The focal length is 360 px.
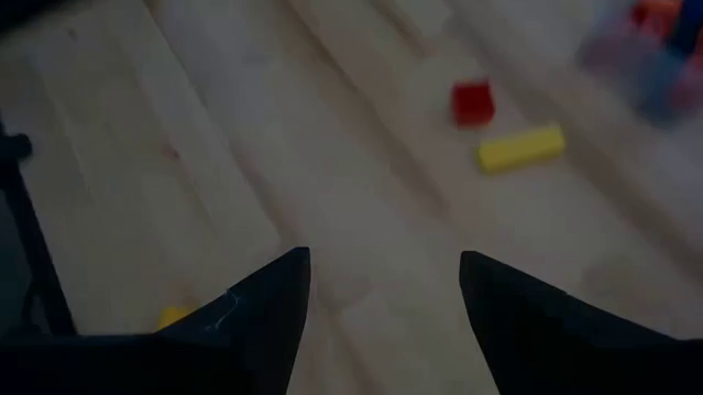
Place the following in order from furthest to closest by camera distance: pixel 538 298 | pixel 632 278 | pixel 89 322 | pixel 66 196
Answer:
1. pixel 66 196
2. pixel 89 322
3. pixel 632 278
4. pixel 538 298

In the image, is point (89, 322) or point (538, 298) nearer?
point (538, 298)

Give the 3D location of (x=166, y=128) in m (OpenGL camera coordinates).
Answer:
(-0.190, 0.071, -0.371)

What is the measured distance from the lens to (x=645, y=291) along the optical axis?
0.277m

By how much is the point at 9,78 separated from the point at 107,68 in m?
0.119

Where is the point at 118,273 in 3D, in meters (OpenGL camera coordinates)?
(-0.215, -0.070, -0.329)

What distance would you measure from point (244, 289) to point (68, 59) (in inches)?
19.14

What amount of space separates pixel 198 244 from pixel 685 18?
0.473 meters

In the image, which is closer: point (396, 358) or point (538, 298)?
point (538, 298)

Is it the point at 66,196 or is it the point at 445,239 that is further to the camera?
the point at 66,196

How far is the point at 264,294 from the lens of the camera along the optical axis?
74 mm

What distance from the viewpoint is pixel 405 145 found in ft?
1.100

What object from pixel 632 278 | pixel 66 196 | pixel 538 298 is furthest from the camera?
pixel 66 196

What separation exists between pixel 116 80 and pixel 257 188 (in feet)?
0.714

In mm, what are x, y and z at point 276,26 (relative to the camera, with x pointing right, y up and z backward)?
(-82, 187, -394)

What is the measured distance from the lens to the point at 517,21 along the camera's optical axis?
0.363m

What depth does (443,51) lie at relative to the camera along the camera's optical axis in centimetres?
36.2

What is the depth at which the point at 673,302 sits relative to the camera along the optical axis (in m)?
0.272

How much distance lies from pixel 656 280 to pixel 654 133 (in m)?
0.130

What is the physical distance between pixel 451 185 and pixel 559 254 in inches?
4.12

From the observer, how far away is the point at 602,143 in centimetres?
31.6

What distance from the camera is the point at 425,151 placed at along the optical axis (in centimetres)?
33.2

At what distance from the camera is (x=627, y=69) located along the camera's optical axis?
0.333 meters
